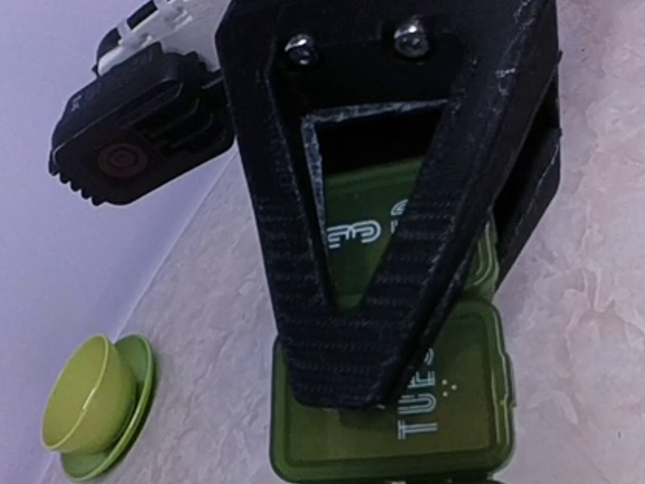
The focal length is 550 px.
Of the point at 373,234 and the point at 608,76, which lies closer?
the point at 373,234

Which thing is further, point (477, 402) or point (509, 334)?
point (509, 334)

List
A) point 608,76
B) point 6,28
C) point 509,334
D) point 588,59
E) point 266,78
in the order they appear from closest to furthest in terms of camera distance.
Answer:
point 266,78 → point 509,334 → point 608,76 → point 588,59 → point 6,28

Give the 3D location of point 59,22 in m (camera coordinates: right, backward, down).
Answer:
(-0.314, -0.562, -0.259)

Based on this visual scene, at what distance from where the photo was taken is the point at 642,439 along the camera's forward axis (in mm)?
178

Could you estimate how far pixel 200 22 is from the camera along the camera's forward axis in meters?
0.144

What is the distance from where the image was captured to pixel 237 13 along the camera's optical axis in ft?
0.349

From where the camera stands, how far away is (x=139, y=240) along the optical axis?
636 millimetres

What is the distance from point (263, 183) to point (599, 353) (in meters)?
0.188

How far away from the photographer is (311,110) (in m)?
0.108

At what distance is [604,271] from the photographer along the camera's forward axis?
0.239 metres

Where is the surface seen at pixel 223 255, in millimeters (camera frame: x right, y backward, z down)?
(-95, -517, 13)

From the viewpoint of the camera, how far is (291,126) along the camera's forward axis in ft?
0.324

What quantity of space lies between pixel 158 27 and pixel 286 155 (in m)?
0.081

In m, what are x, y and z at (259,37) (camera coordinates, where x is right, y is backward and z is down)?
(-0.013, -0.102, -0.040)

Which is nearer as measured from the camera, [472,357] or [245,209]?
[472,357]

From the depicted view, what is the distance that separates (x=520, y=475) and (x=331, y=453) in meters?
0.163

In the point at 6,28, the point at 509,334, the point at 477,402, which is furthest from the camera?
the point at 6,28

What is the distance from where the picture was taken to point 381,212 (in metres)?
0.096

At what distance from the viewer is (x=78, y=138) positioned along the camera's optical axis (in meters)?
0.143

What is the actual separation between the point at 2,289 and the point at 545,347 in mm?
540

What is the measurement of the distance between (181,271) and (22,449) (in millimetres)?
283
